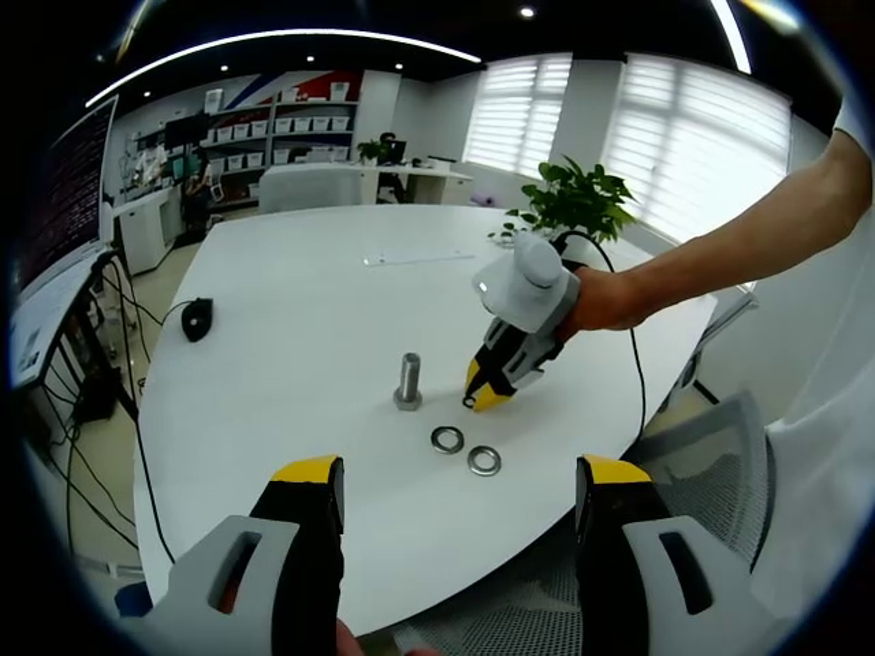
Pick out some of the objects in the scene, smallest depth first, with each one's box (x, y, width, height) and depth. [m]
1. silver metal bolt: [394, 353, 28, 58]; 0.314 m
2. green potted plant: [488, 156, 146, 87]; 0.844 m
3. green potted plant: [357, 139, 31, 24]; 2.688 m
4. white window blind: [463, 53, 108, 125]; 3.010 m
5. white storage bin: [246, 152, 18, 16]; 3.089 m
6. white storage bin: [294, 118, 16, 15]; 3.182 m
7. white storage bin: [331, 116, 18, 15]; 3.491 m

